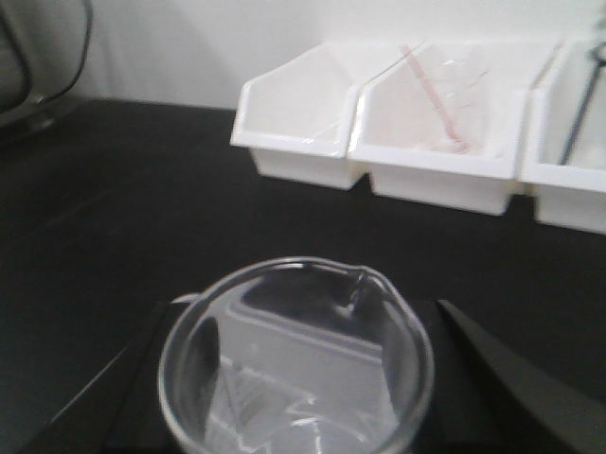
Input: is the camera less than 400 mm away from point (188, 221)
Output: No
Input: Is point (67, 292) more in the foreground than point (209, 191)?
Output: Yes
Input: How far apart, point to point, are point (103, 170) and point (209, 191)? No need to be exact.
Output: 212 mm
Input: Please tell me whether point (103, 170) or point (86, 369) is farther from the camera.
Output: Point (103, 170)
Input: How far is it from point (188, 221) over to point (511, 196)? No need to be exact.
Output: 333 mm
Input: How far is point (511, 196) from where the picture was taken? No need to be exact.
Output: 454 mm
